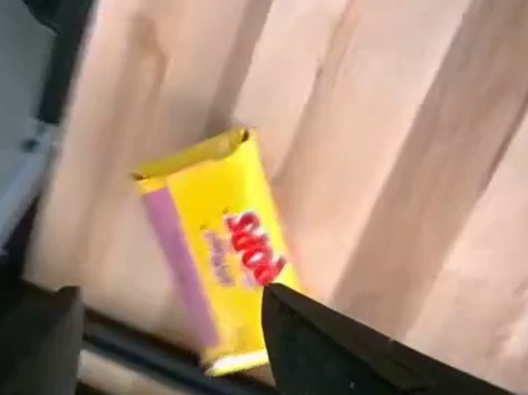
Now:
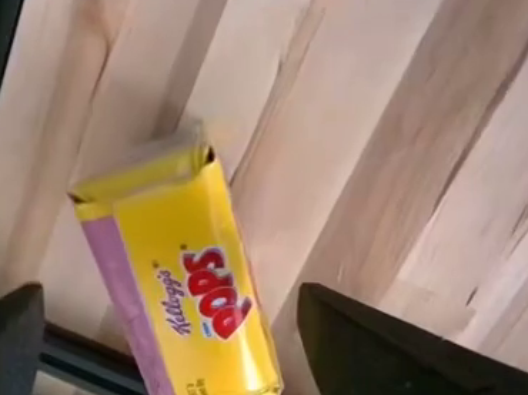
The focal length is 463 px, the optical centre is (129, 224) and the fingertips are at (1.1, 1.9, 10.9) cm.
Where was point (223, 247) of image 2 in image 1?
[259, 211]
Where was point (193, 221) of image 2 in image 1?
[232, 189]
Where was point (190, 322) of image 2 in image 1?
[234, 276]
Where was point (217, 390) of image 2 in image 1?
[259, 335]
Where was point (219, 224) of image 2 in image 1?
[254, 191]
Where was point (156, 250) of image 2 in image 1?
[203, 215]
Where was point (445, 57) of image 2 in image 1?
[479, 52]
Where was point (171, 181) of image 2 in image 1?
[214, 157]
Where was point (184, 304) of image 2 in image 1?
[228, 260]
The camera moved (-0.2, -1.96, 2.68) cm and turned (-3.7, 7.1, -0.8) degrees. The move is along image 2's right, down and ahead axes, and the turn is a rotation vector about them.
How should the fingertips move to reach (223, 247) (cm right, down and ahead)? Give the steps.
Match in image 1: (259, 211)
Lens distortion: small
Corrected for the turn = (259, 211) rotated by (3.7, -7.1, 0.8) degrees = (200, 183)
Parallax in y = 183 - 247 = -64 px
Pixels from centre = 183 - 224 = -41 px
Depth = (focal length × move down - pixels from centre × move ahead) / parallax = (463 × (-1.96) - (-41) × 2.68) / (-64) = (-907.48 - (-109.88)) / (-64) = -797.6 / (-64) = 12.5 cm
Right of the camera = (x - centre x) × depth / focal length = (223 - 129) × 12.5 / 463 = 2.5 cm
Down from the camera = (y - centre y) × depth / focal length = (247 - 224) × 12.5 / 463 = 0.6 cm
Offset = (right, down, depth) - fingertips = (2.5, 0.6, 12.5) - (1.1, 1.9, 10.9) = (1.4, -1.3, 1.6) cm
If I closed now, would that point be between the fingertips? no
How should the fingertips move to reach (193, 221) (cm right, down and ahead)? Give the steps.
Match in image 1: (232, 189)
Lens distortion: small
Corrected for the turn = (232, 189) rotated by (3.7, -7.1, 0.8) degrees = (174, 161)
Parallax in y = 161 - 221 = -60 px
Pixels from centre = 161 - 224 = -63 px
Depth = (focal length × move down - pixels from centre × move ahead) / parallax = (463 × (-1.96) - (-63) × 2.68) / (-60) = (-907.48 - (-168.84)) / (-60) = -738.64 / (-60) = 12.3 cm
Right of the camera = (x - centre x) × depth / focal length = (193 - 129) × 12.3 / 463 = 1.7 cm
Down from the camera = (y - centre y) × depth / focal length = (221 - 224) × 12.3 / 463 = -0.1 cm
Offset = (right, down, depth) - fingertips = (1.7, -0.1, 12.3) - (1.1, 1.9, 10.9) = (0.6, -2.0, 1.4) cm
If I closed now, would that point be between the fingertips? no
